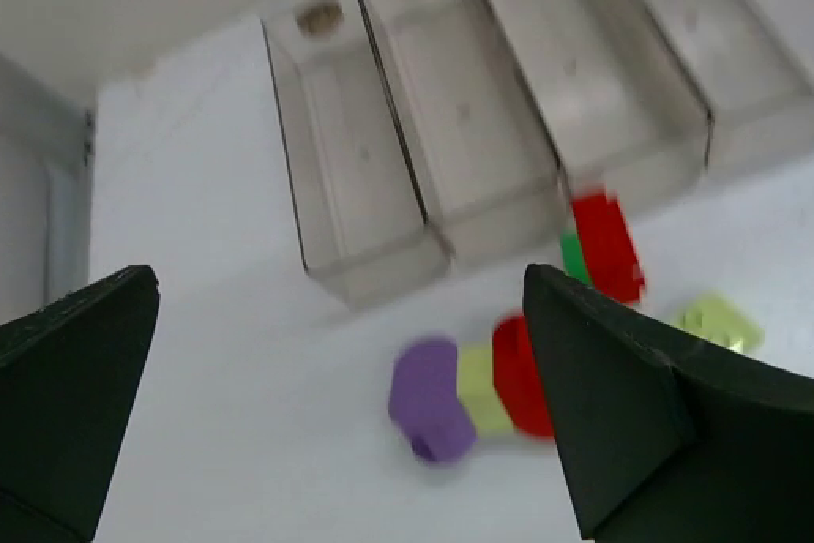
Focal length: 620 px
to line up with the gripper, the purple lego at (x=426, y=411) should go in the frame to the left.
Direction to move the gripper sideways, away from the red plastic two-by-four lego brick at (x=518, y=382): left.
